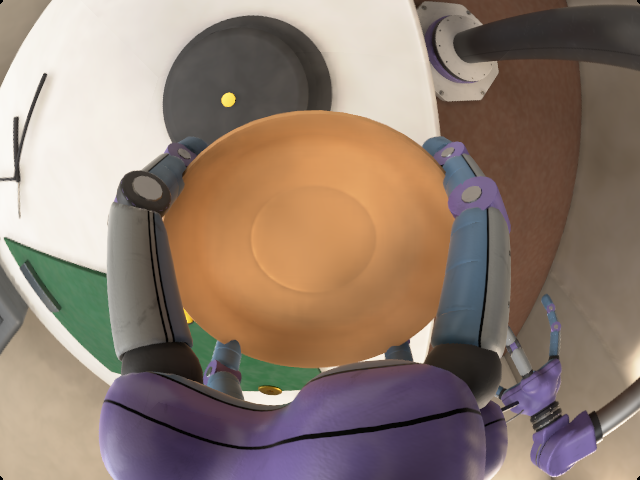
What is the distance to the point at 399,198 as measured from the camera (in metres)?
0.14

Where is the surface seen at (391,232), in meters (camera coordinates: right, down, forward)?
(0.050, -0.005, 0.162)

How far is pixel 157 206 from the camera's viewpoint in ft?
0.23

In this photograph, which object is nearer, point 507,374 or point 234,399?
point 234,399

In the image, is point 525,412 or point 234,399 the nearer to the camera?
point 234,399

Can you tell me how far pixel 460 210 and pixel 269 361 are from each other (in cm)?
17.2

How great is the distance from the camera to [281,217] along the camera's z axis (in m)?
0.16

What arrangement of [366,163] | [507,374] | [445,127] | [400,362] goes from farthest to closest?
[507,374]
[445,127]
[366,163]
[400,362]

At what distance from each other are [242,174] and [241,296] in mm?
98

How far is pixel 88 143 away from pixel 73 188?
14.9 cm

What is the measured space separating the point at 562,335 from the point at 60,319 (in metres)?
3.77

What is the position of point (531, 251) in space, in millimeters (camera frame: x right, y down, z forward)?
(1716, 93, 1407)

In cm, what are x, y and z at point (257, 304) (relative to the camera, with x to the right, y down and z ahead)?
(-5.1, 5.3, 18.7)

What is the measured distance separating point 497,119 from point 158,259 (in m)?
1.47

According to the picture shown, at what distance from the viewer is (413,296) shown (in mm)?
168

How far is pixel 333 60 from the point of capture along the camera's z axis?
284mm

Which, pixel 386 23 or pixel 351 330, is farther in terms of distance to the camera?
pixel 386 23

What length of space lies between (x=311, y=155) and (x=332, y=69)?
0.863ft

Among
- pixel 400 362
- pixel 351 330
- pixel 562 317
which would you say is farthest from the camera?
pixel 562 317

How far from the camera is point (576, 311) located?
1150 millimetres

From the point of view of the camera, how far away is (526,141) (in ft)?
3.15

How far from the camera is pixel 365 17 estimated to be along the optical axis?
24.3 centimetres

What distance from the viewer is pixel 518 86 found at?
0.79 meters
